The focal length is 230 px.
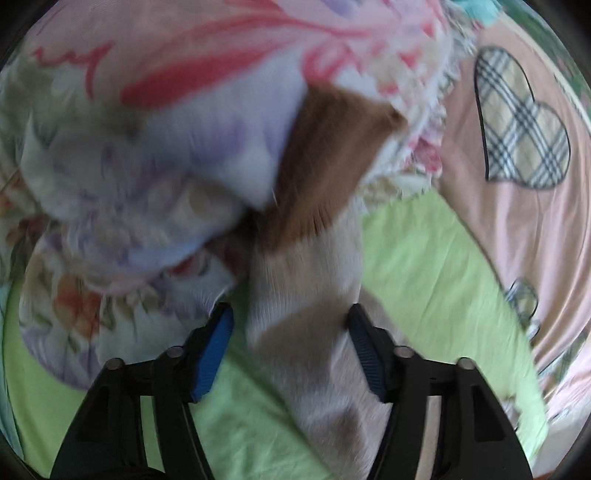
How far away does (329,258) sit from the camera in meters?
0.120

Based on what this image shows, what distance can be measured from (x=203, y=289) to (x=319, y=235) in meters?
0.077

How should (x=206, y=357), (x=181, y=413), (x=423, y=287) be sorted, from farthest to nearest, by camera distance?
(x=423, y=287) → (x=206, y=357) → (x=181, y=413)

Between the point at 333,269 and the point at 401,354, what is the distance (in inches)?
2.35

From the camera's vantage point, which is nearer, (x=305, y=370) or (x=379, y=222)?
(x=305, y=370)

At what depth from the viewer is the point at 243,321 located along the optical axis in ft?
0.457

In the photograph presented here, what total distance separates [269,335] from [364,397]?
0.098m

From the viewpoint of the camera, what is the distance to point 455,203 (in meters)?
0.287

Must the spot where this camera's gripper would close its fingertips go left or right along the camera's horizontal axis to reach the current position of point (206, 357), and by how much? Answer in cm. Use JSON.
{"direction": "left", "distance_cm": 3.1}

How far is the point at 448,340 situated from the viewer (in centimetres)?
21.0

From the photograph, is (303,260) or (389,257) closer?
(303,260)

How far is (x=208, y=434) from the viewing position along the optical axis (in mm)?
97

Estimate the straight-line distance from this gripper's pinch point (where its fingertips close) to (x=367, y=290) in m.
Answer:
0.094

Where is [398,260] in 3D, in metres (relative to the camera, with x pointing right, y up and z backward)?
(0.118, -0.013, -0.232)

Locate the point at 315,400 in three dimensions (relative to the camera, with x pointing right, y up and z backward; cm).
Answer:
(1.4, -9.1, -11.3)

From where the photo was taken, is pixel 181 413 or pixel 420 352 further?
pixel 420 352

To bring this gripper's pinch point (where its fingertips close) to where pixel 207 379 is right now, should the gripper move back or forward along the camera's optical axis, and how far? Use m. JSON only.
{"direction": "back", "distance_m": 0.059}

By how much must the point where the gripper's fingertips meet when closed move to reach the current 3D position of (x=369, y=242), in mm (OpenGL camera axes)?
(82, 41, -98)

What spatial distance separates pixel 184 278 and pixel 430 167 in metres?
0.332

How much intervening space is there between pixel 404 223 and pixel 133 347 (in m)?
0.303

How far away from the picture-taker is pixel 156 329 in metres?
0.116

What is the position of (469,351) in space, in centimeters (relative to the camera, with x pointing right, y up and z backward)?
(24.6, -14.3, -21.8)

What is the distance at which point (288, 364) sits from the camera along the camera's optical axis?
0.114 metres

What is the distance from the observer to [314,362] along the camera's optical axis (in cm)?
11.4

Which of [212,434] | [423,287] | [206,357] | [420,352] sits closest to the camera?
[206,357]

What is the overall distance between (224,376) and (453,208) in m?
0.376

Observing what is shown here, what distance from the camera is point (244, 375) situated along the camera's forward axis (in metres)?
0.126
